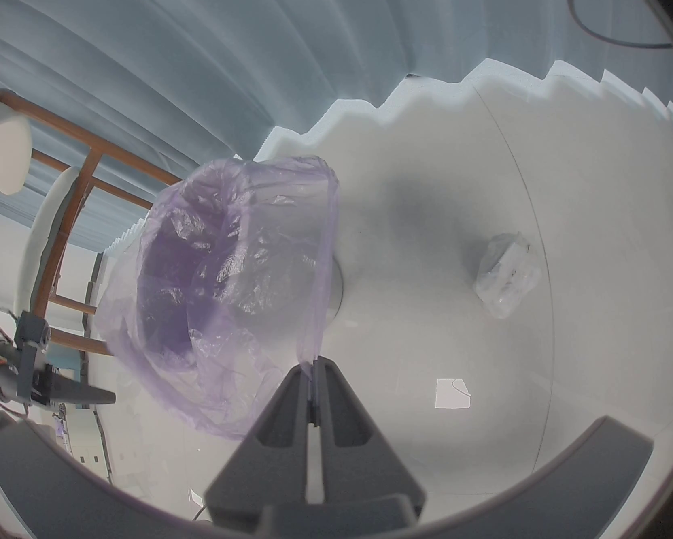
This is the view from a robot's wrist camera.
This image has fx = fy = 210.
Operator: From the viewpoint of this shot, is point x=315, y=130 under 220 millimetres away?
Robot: No
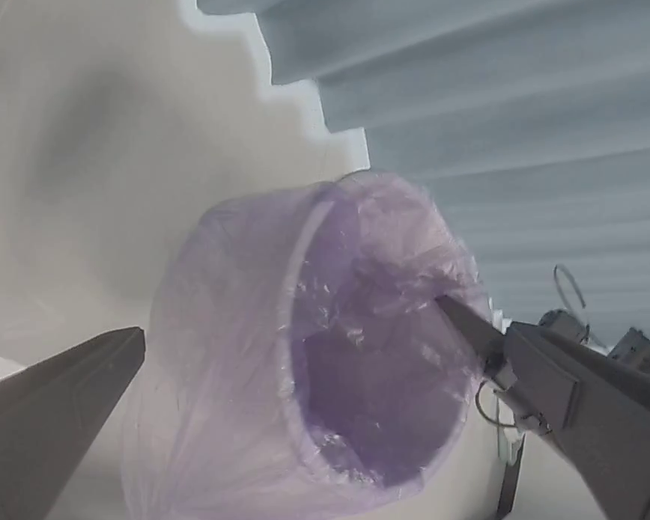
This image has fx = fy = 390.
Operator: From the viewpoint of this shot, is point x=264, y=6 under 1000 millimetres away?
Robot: Yes
